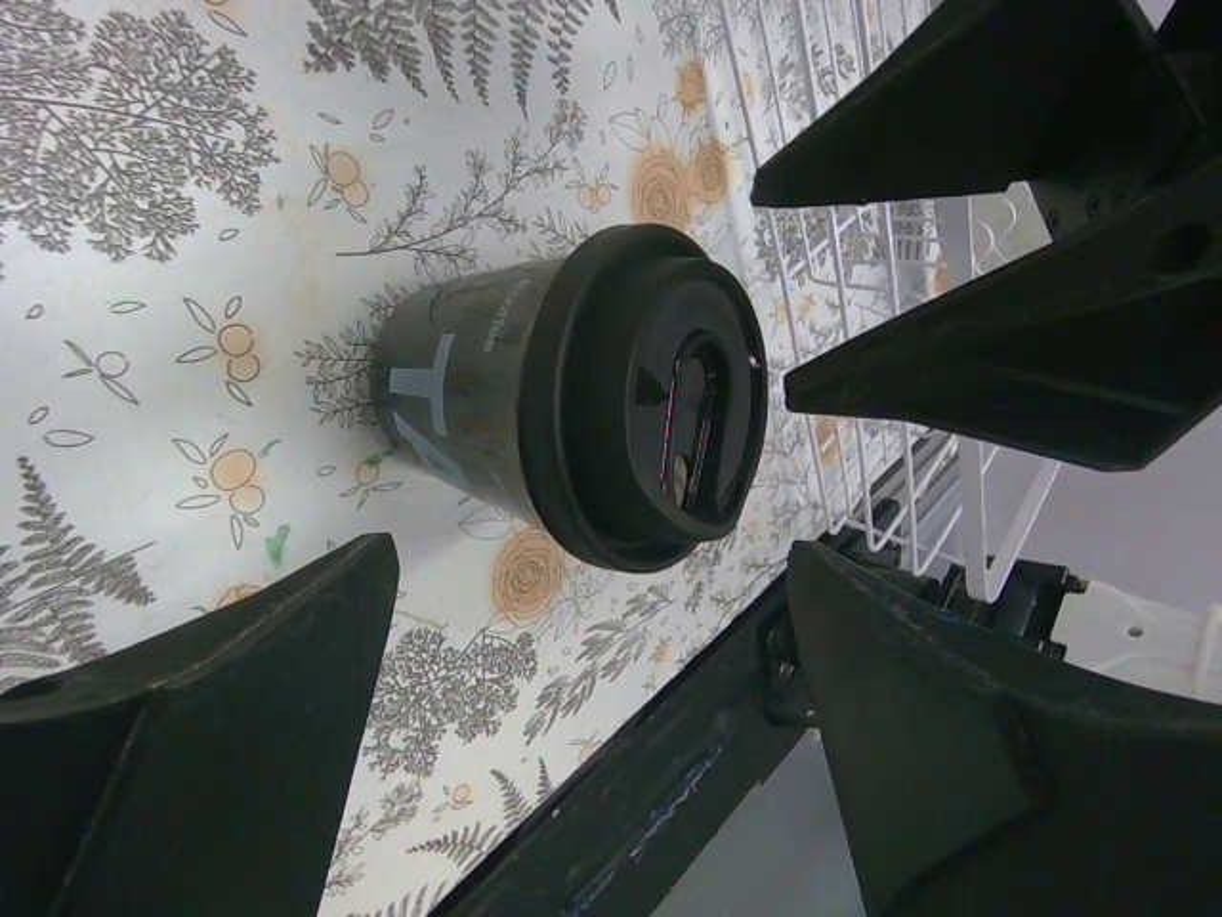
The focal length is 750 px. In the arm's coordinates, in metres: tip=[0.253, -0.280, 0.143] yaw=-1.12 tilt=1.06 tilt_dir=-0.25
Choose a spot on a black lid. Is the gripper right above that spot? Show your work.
Black lid: pixel (642, 411)
Going straight down, the gripper lands at: (293, 485)
Offset right in the picture ≈ 0.025 m
Offset up in the picture ≈ 0.027 m
Picture right, in the arm's axes = (cos(yaw), sin(yaw)) = (cos(-1.12), sin(-1.12)) = (0.436, -0.900)
Picture up, in the arm's axes = (-sin(yaw), cos(yaw)) = (0.900, 0.436)
Move = offset right × picture right + offset up × picture up = 0.025 × (0.436, -0.900) + 0.027 × (0.900, 0.436) = (0.035, -0.011) m
New position = tip + move = (0.253, -0.280) + (0.035, -0.011) = (0.288, -0.291) m
Length of the move = √(0.035² + (-0.011)²) = 0.037 m
Lined up (within 0.02 m)? 0.037 ≥ 0.02, so no
